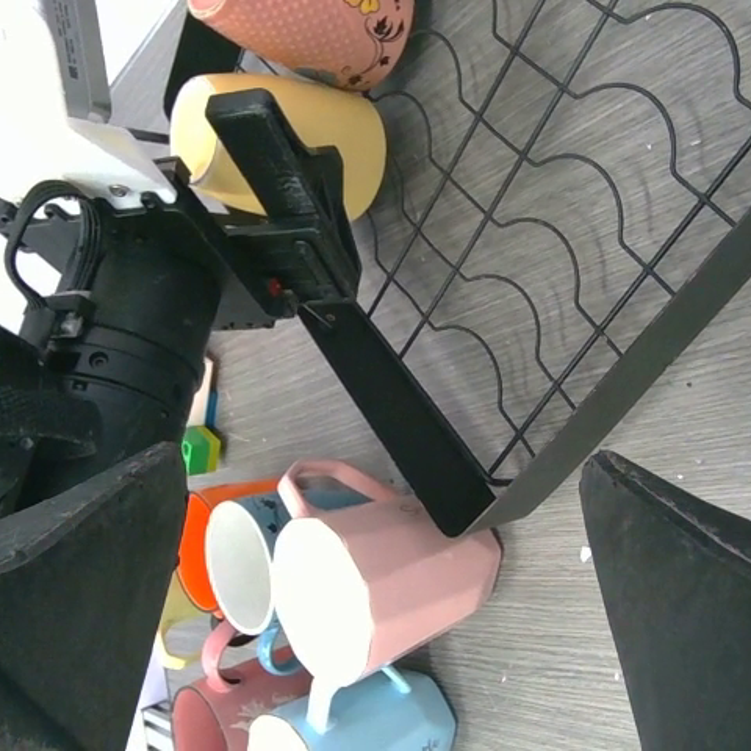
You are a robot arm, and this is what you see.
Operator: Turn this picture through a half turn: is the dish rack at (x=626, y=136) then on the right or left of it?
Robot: left
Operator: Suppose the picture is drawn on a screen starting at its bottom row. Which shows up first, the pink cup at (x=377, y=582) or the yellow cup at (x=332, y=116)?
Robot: the pink cup
